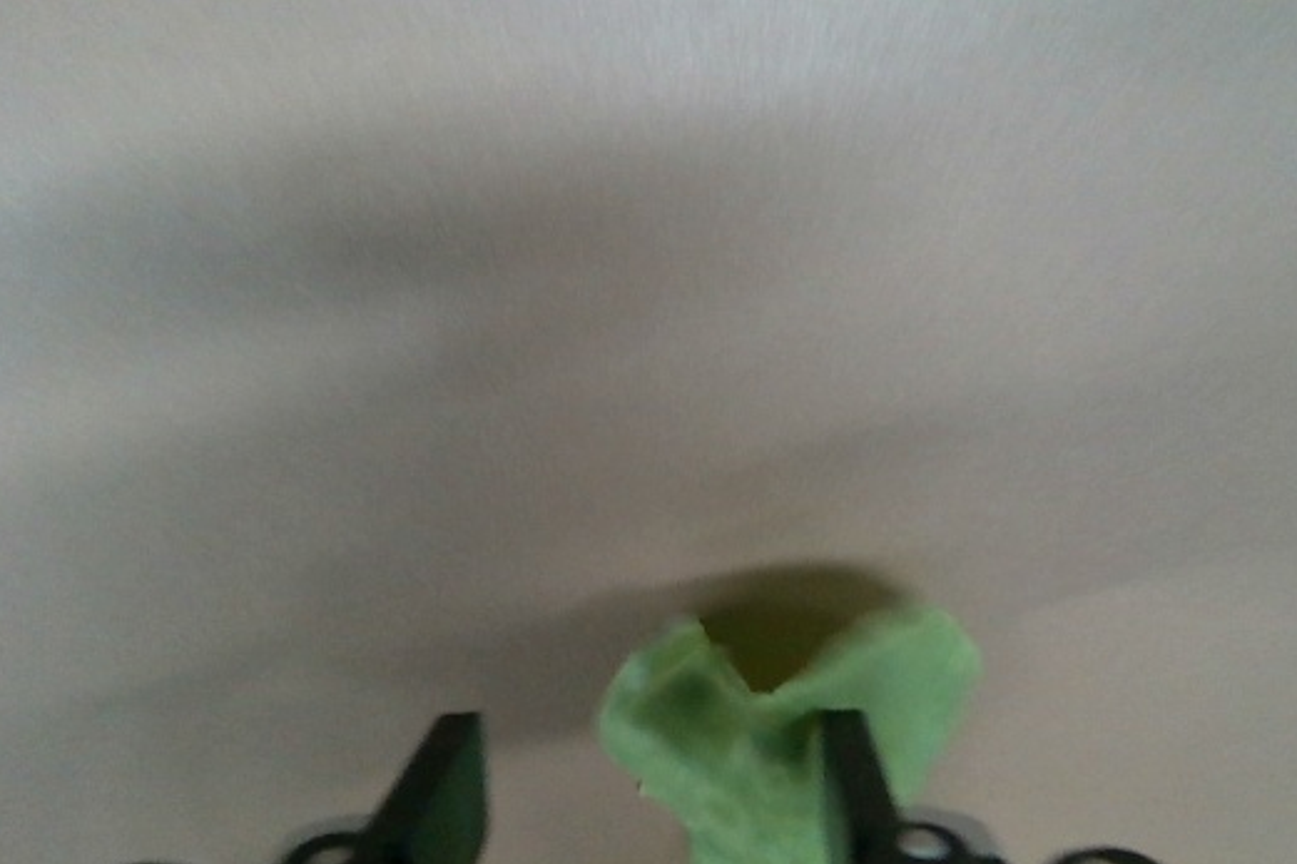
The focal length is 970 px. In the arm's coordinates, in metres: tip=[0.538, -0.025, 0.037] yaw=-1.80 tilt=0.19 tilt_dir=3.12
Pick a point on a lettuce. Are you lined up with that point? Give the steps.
Lettuce: pixel (772, 758)
Spot straight below the gripper: (652, 741)
Offset right in the picture ≈ 0.021 m
Offset up in the picture ≈ -0.002 m
Picture right, in the arm's axes = (cos(yaw), sin(yaw)) = (cos(-1.80), sin(-1.80)) = (-0.227, -0.974)
Picture up, in the arm's axes = (-sin(yaw), cos(yaw)) = (0.974, -0.227)
Move = offset right × picture right + offset up × picture up = 0.021 × (-0.227, -0.974) + (-0.002) × (0.974, -0.227) = (-0.007, -0.020) m
New position = tip + move = (0.538, -0.025) + (-0.007, -0.020) = (0.531, -0.045) m
Distance to move = √((-0.007)² + (-0.020)²) = 0.021 m
Lined up (within 0.02 m)? 0.021 ≥ 0.02, so no
